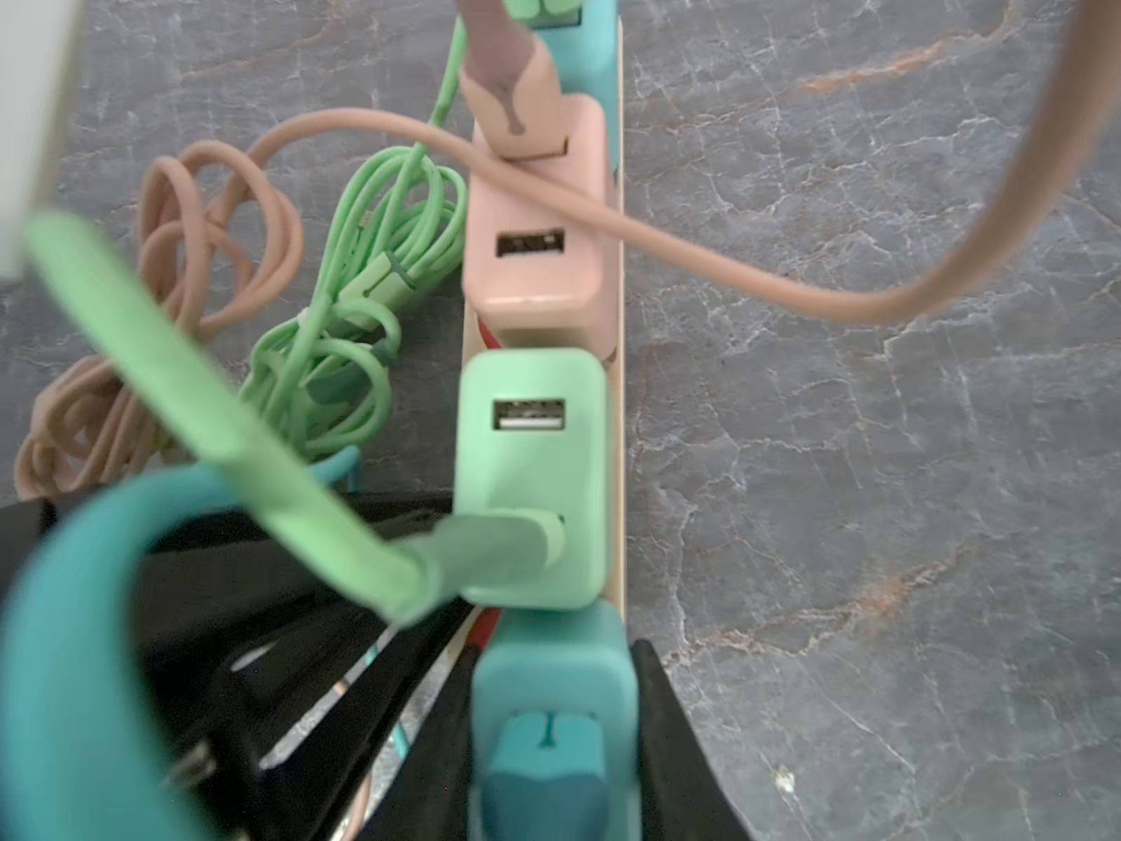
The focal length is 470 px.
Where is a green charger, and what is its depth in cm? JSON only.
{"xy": [535, 415], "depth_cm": 8.2}
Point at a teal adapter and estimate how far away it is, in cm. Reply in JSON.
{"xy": [554, 678], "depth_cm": 7.2}
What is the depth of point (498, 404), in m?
0.082
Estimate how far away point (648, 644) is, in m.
0.092
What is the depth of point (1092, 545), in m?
0.144
